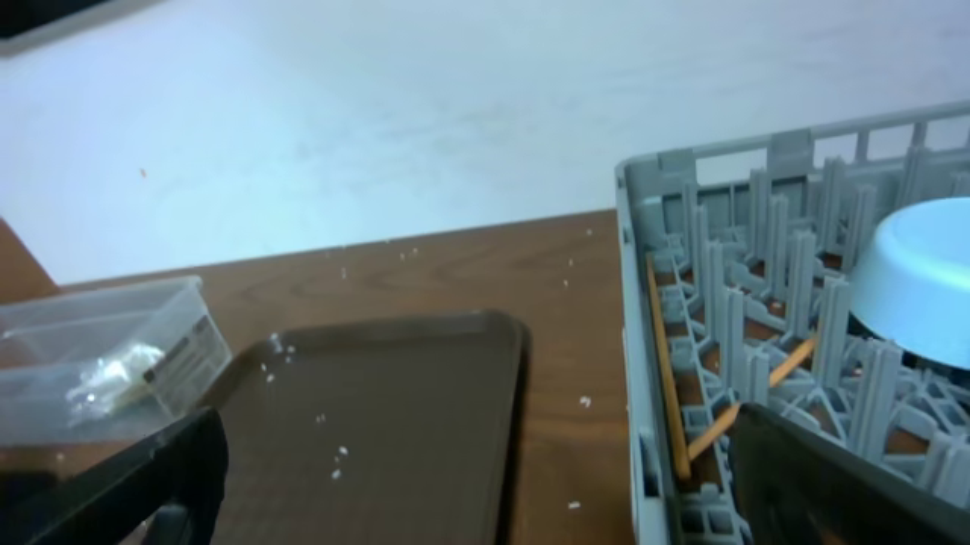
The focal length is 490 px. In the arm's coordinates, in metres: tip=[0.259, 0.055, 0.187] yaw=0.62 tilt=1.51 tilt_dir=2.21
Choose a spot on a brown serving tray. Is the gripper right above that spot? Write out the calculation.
Brown serving tray: at (396, 391)
Going straight down, the gripper lands: below the picture
Offset right in the picture ≈ -0.129 m
Offset up in the picture ≈ 0.248 m
Picture right, in the arm's axes = (cos(yaw), sin(yaw)) = (cos(0.62), sin(0.62)) = (0.814, 0.581)
Picture up, in the arm's axes = (-sin(yaw), cos(yaw)) = (-0.581, 0.814)
Move = offset right × picture right + offset up × picture up = -0.129 × (0.814, 0.581) + 0.248 × (-0.581, 0.814) = (-0.249, 0.127) m
New position = tip + move = (0.259, 0.055) + (-0.249, 0.127) = (0.010, 0.182) m
Length of the move = √((-0.249)² + 0.127²) = 0.280 m
Lined up (within 0.02 m)? 0.280 ≥ 0.02, so no
